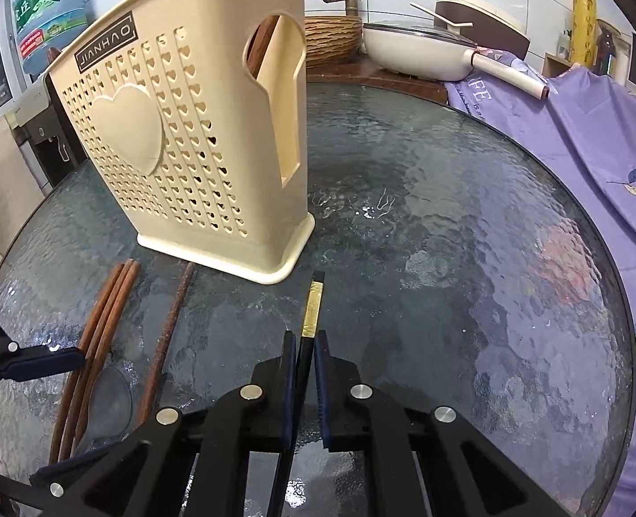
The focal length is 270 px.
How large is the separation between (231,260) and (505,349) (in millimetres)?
169

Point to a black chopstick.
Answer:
(308, 333)

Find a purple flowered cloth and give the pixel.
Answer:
(579, 128)

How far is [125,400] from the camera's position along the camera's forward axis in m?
0.109

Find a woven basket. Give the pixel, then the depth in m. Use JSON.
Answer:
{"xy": [332, 37], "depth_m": 0.493}

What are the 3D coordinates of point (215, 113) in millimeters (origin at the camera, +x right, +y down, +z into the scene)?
(-34, -50, 79)

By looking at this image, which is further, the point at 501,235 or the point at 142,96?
the point at 501,235

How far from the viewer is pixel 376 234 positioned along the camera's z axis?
7.17 inches

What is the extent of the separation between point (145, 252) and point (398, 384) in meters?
0.193

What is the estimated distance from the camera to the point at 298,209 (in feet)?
0.519

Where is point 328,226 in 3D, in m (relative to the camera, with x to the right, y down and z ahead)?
(0.008, -0.022, 0.188)

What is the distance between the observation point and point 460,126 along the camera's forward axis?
1.051ft

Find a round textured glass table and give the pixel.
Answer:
(459, 230)

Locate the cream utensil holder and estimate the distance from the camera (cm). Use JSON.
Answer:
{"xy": [196, 168], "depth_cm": 10.4}

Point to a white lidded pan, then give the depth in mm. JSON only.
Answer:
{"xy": [423, 52], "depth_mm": 420}

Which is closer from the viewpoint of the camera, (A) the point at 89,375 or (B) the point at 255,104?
(B) the point at 255,104

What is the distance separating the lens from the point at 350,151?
258 mm

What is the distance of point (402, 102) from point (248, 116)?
0.391 metres

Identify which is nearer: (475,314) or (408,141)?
(475,314)

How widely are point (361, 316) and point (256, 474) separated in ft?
0.317

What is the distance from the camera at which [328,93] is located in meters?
0.406

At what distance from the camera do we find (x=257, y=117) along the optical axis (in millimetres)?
88

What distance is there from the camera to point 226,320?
0.143 m
